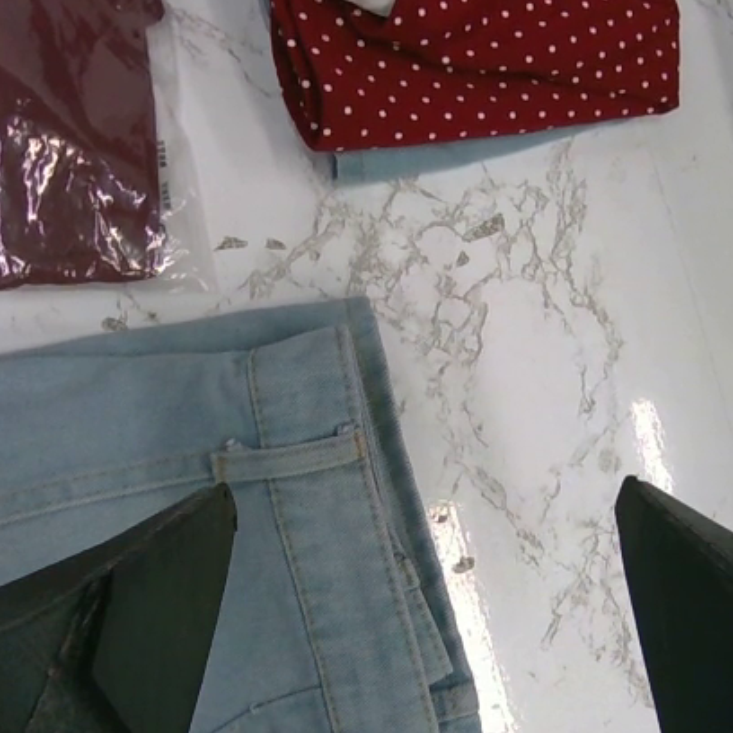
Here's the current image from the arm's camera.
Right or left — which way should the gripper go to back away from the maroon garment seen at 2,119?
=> Right
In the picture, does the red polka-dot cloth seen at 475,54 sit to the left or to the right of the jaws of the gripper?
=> Right
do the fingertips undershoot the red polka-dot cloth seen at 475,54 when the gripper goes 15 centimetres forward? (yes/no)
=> Yes
